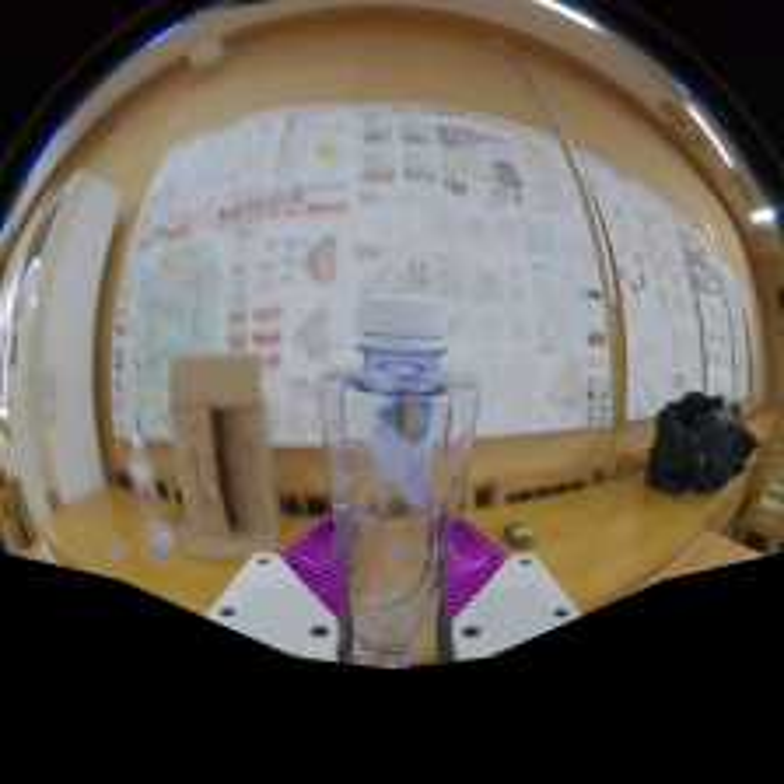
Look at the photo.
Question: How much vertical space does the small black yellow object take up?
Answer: It stands 36 mm high.

